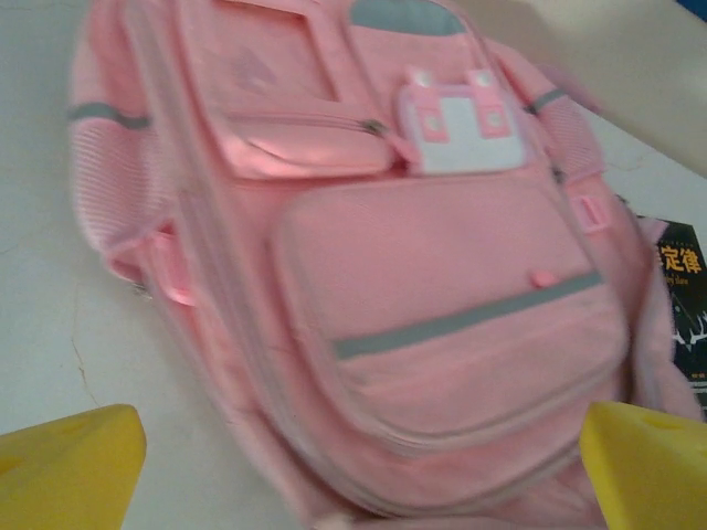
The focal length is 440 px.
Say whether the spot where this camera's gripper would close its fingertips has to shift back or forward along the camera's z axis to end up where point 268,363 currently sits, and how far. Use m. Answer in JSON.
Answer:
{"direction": "forward", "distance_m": 0.095}

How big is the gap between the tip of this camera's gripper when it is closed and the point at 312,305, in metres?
0.109

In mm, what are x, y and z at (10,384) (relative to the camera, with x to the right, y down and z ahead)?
(-176, 62, 220)

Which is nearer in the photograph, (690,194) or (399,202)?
(399,202)

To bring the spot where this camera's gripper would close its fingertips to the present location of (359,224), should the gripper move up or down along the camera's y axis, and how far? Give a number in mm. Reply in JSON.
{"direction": "up", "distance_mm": 56}

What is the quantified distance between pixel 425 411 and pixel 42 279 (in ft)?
0.722

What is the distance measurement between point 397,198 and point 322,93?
3.31 inches

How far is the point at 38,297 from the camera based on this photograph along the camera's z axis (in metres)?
0.237

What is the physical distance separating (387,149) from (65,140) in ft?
0.664

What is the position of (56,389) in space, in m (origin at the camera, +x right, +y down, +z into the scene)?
(-0.157, 0.066, 0.227)

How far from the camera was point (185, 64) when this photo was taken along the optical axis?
0.757 feet

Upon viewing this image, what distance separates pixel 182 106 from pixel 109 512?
190 mm

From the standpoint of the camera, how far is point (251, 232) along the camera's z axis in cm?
20.9

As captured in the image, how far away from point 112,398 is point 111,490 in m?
0.174

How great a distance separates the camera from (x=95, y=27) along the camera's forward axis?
23.0 cm

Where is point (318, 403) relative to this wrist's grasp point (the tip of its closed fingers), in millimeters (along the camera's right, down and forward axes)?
(-17, 26, 95)

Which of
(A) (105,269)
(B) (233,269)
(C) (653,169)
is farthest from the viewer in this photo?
(C) (653,169)

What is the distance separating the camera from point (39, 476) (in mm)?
66

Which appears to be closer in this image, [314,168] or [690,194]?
[314,168]

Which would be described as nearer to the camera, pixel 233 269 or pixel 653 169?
pixel 233 269

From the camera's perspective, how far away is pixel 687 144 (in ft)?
1.765

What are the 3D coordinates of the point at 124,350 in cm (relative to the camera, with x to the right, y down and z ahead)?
(-13.0, 4.9, 24.4)

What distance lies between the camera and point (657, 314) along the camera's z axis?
11.31 inches

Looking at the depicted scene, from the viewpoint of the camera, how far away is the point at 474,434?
20.3 cm

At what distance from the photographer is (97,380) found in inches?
9.25

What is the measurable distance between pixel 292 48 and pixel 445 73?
0.118 meters

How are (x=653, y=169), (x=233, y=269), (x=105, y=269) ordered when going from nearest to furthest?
(x=233, y=269), (x=105, y=269), (x=653, y=169)
